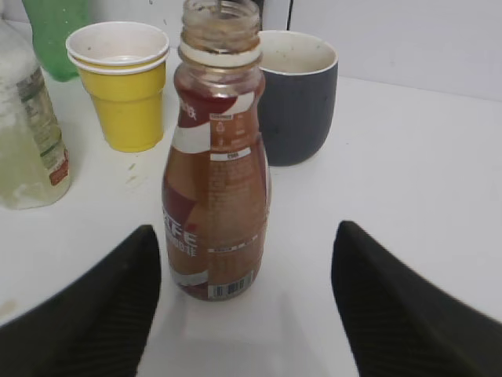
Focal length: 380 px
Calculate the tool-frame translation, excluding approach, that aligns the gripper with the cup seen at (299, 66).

0.047 metres right, 0.021 metres up

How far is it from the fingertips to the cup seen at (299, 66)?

about 0.242 metres

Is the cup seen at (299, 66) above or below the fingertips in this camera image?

above

